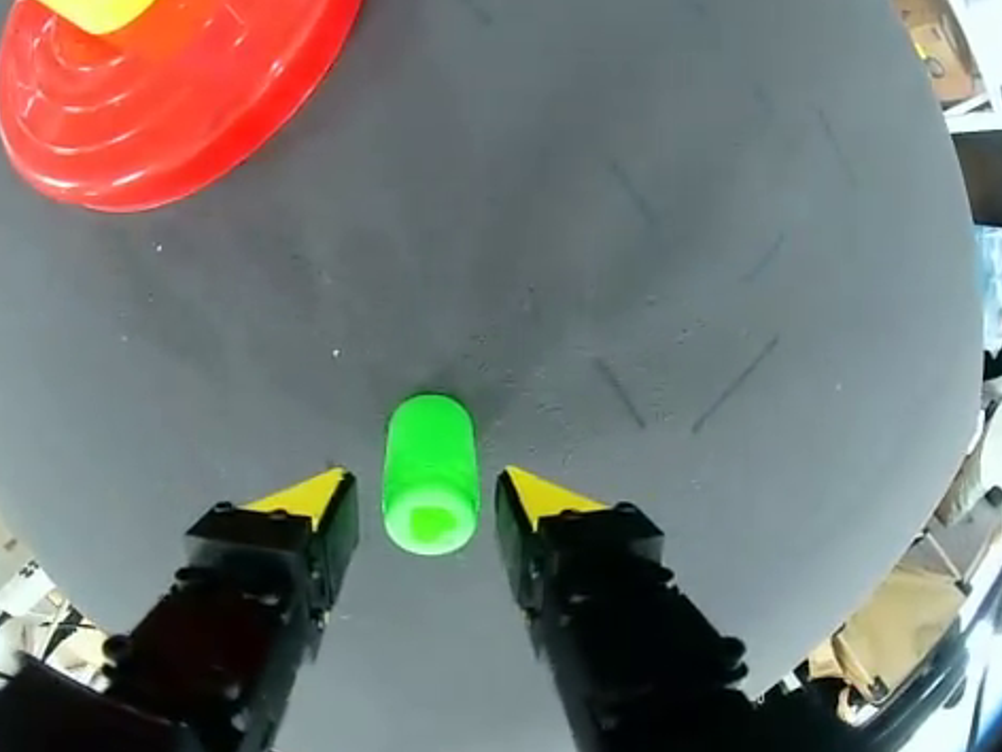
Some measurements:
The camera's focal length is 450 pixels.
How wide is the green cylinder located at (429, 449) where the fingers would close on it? approximately 2.3 cm
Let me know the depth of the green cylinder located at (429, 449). approximately 11.4 cm
